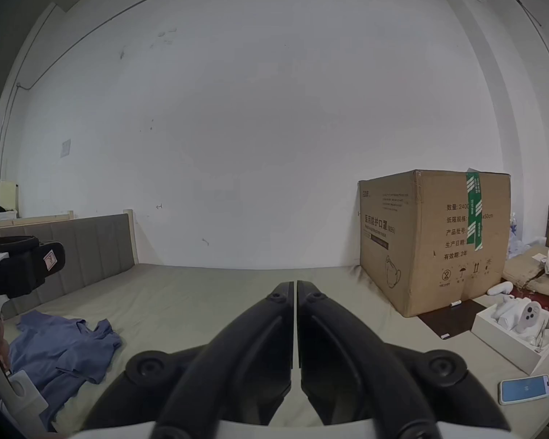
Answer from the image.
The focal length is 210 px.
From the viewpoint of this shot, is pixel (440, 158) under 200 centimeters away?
Yes.
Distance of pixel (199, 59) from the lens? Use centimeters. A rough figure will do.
110 centimeters.
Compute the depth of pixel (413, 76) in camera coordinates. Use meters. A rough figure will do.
0.97 meters.
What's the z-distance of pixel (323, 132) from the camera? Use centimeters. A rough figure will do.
109 centimeters.
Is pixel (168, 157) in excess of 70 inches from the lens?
No.
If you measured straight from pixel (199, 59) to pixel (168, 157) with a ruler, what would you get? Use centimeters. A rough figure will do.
74 centimeters.
